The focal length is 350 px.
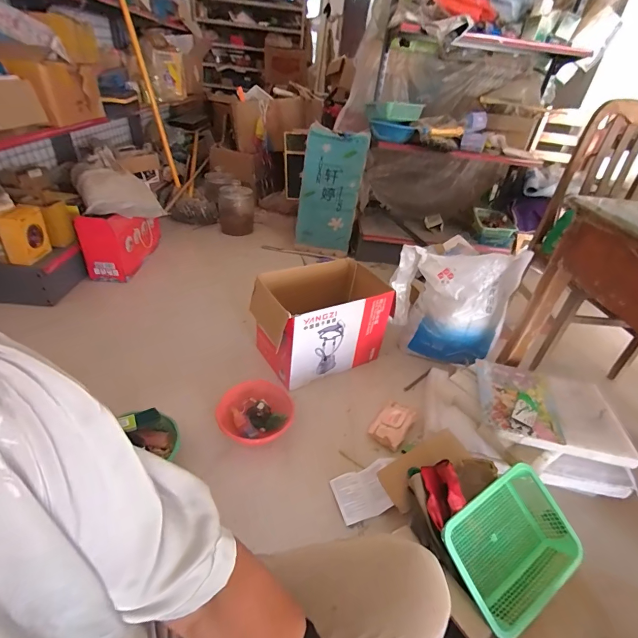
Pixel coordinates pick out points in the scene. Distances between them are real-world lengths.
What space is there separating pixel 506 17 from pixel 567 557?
2355mm

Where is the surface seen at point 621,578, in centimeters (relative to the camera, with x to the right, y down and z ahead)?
(74.7, 64.0, 87.3)

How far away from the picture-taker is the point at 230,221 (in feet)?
8.188

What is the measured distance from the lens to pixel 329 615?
354 millimetres

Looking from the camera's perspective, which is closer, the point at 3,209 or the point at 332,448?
the point at 332,448

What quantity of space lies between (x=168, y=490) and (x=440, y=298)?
123.4 cm

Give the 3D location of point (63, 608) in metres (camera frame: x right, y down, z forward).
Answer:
(-0.131, 0.148, 0.181)

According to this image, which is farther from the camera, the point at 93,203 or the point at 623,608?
the point at 93,203

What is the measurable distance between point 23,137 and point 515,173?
2.659 meters

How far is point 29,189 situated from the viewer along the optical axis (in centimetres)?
183.9

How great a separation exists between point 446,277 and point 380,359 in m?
0.441

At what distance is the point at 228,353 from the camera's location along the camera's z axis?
1.615 m

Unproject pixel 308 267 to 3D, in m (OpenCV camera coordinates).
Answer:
(-0.040, -0.196, 1.358)

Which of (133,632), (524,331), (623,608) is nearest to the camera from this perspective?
(133,632)

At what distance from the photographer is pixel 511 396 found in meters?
1.052

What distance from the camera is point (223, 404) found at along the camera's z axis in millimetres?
1112

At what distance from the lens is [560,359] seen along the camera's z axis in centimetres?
170.0

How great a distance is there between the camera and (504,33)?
1.717 metres

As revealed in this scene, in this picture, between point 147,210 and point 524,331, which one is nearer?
point 524,331

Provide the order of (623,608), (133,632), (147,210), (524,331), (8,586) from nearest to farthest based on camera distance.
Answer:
(8,586)
(133,632)
(623,608)
(524,331)
(147,210)

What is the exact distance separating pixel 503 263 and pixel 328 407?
30.31 inches

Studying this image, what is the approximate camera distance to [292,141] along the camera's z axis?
2.152 metres

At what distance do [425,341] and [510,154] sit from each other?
4.514 ft
